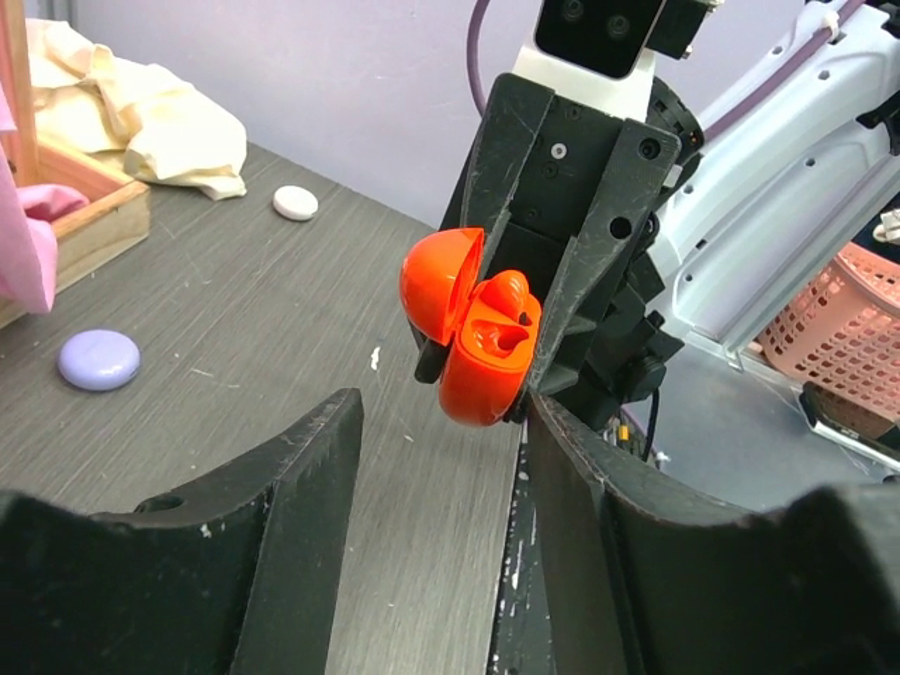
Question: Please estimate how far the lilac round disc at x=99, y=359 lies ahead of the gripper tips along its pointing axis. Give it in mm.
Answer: 144 millimetres in the pointing direction.

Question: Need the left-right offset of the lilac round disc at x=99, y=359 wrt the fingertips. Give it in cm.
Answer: From here, 23.9 centimetres left.

